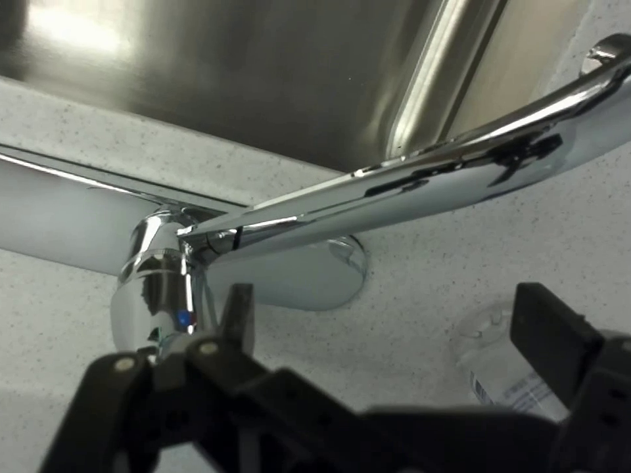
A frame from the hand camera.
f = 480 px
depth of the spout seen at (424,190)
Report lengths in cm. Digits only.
17.6

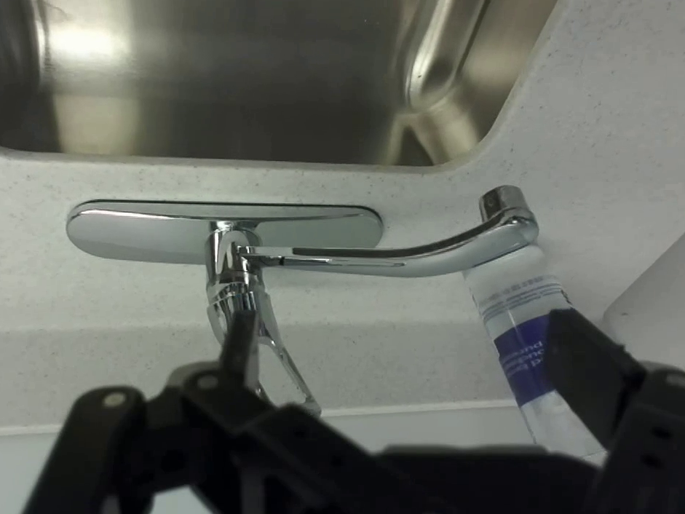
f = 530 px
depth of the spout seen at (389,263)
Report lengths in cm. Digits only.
30.9

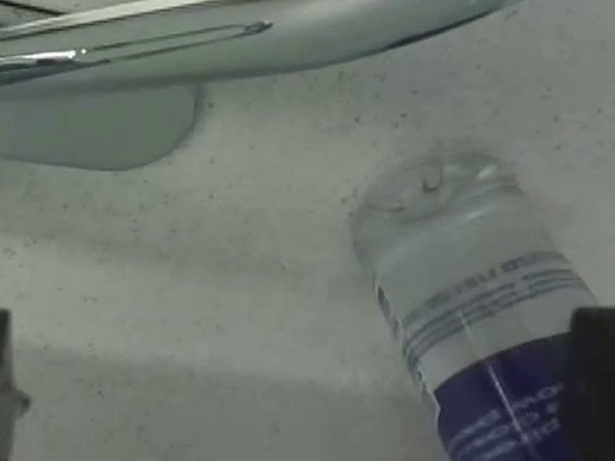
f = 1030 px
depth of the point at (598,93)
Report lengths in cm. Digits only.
46.1

